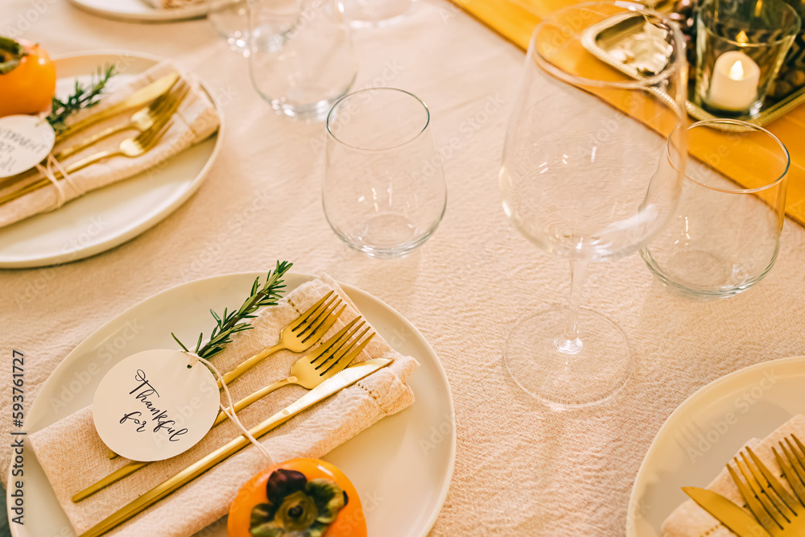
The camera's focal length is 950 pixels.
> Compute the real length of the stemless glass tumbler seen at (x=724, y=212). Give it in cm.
12.0 cm.
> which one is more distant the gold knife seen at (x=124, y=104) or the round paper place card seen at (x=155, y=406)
The gold knife.
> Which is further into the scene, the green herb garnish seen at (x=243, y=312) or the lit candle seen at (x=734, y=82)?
The lit candle.
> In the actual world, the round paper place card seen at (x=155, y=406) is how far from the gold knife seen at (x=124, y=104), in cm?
29.8 cm.
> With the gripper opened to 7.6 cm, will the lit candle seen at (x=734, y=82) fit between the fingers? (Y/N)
Y.
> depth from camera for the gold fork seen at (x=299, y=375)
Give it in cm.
55.9 cm.
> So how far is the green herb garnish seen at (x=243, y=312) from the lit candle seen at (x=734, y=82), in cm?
40.9 cm.
